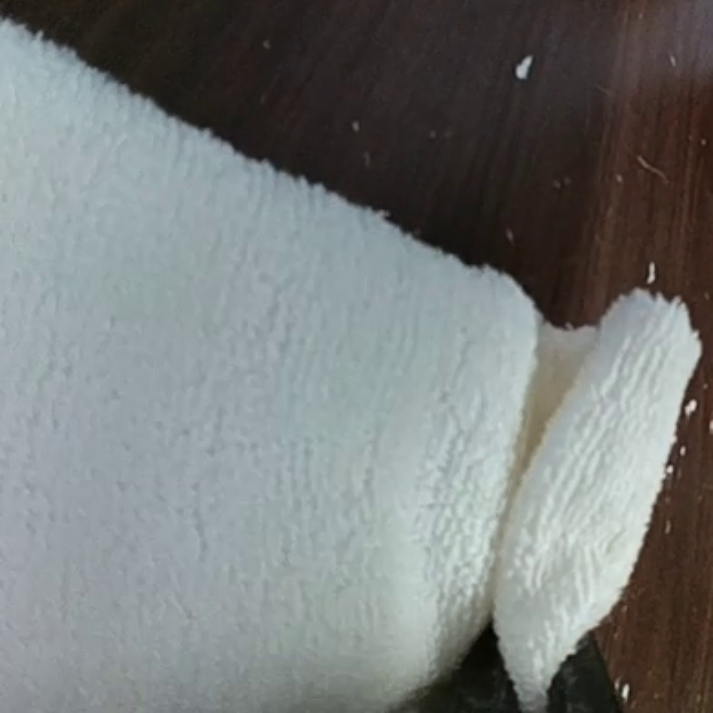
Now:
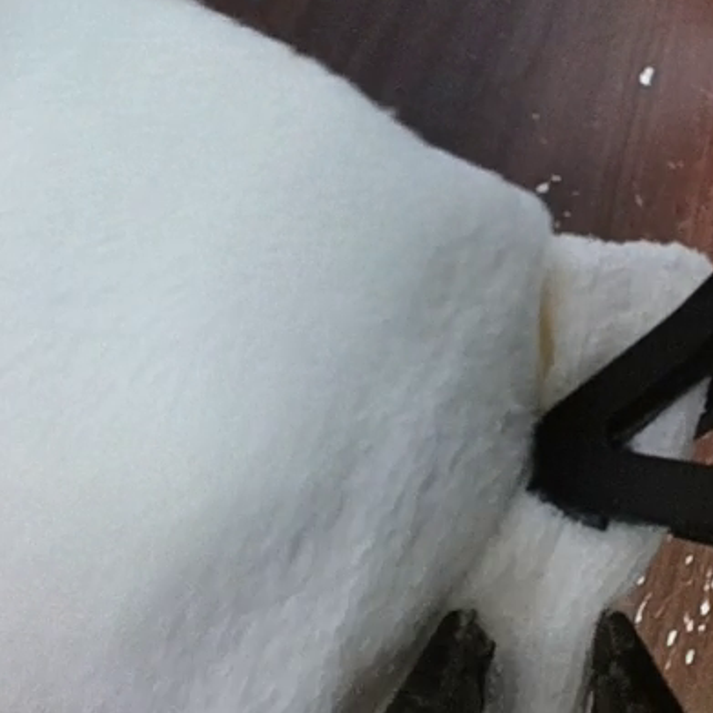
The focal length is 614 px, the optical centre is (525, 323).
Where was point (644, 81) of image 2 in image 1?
[521, 73]
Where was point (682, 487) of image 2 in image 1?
moved
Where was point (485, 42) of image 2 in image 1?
[287, 23]
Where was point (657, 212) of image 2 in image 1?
[535, 246]
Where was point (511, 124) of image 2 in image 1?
[318, 139]
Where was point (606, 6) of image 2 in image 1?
out of view
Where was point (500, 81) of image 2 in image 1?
[305, 77]
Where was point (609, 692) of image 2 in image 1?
on the gripper
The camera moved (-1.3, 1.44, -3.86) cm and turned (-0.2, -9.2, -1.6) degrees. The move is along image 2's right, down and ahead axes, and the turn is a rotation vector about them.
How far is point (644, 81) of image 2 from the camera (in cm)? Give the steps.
Same point in image 1: (521, 73)
Lens distortion: too large to triangulate
Estimated depth ≈ 16.5 cm
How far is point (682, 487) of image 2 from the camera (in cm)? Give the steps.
Same point in image 1: it moved, so can't triangulate
Estimated depth ≈ 8.3 cm
